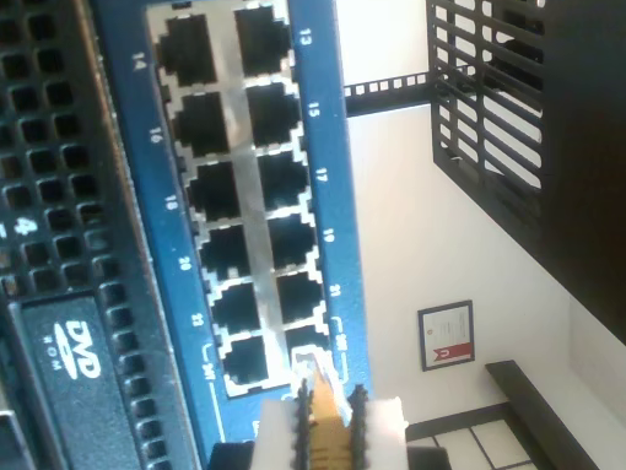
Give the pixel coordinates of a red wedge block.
Red wedge block not found
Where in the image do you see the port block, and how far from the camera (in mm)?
(244,195), 156 millimeters
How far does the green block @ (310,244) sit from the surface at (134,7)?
Green block not found
